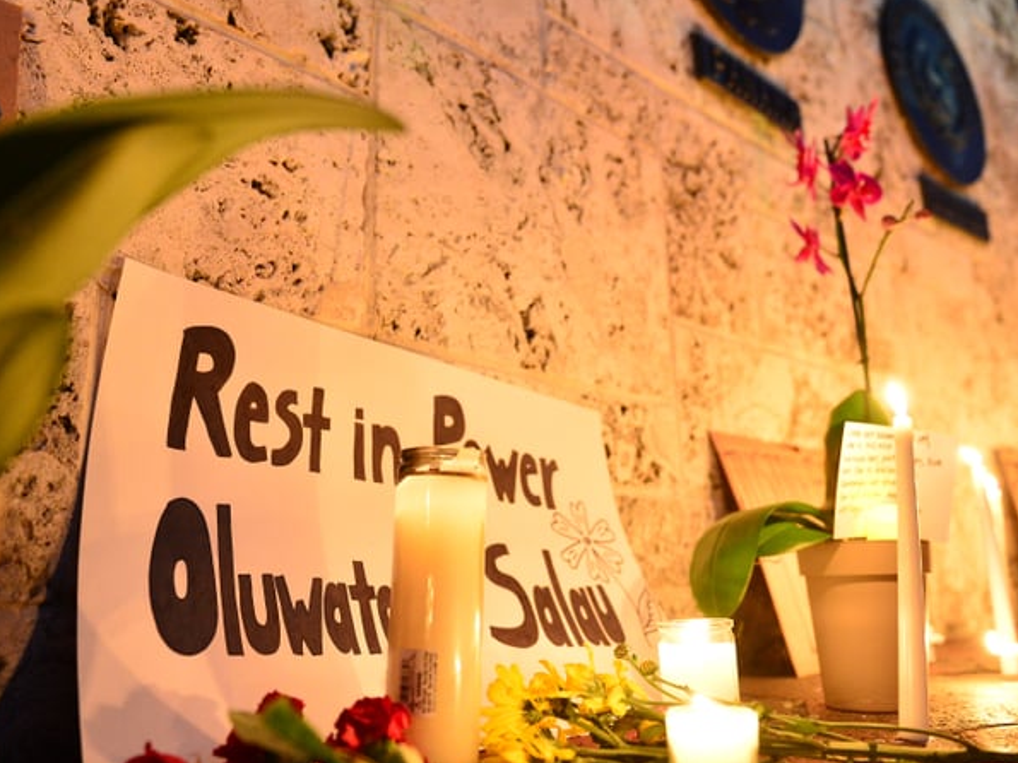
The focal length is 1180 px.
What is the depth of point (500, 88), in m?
1.129
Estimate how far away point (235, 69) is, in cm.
91.6
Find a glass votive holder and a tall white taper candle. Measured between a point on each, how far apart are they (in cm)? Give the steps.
Glass votive holder: pixel (700, 656), depth ≈ 78.0 cm
Tall white taper candle: pixel (907, 575), depth ≈ 78.3 cm
Difference across the image ≈ 14.7 cm
Depth difference = 78.3 − 78.0 = 0.3 cm
Straight-line distance = √(difference across the image² + depth difference²) = √(14.7² + 0.3²) = 14.7 cm
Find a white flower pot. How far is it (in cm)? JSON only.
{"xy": [856, 621], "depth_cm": 92.4}
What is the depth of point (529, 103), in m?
1.159
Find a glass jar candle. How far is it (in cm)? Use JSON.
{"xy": [438, 604], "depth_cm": 67.4}
